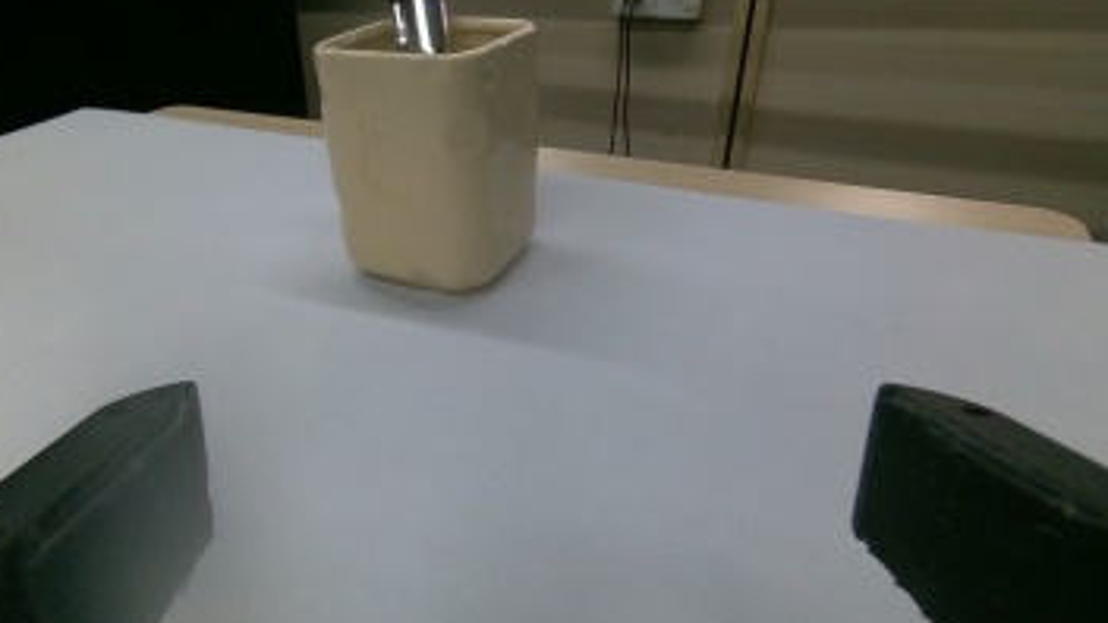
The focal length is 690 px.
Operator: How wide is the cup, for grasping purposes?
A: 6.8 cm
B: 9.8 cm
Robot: B
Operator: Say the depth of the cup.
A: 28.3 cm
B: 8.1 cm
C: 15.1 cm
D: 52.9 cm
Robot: A
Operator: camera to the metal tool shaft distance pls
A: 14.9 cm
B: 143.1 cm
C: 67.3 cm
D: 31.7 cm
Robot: D
